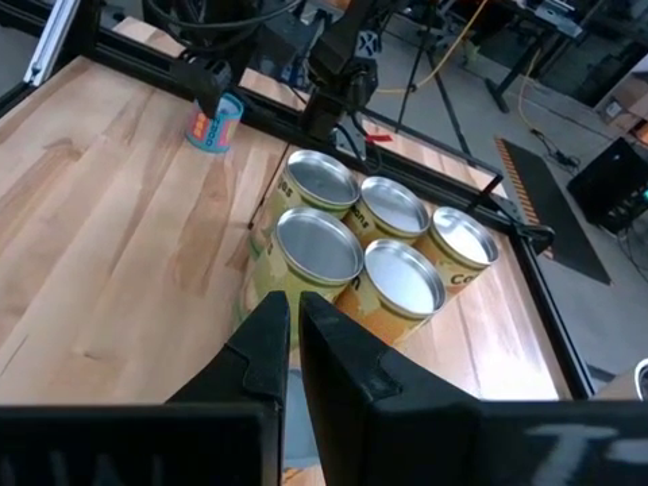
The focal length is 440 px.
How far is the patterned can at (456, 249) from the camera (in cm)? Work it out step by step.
True span ~ 6.0 cm
Edge pixels: (432, 222), (479, 275)
Apparent span = sqrt((479 - 432)**2 + (275 - 222)**2) = 71 px
Distance from the camera = focal length * true span / apparent span = 440 * 6.0 / 71 = 37.2 cm
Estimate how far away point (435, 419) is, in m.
0.041
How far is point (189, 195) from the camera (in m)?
0.506
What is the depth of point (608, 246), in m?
2.836
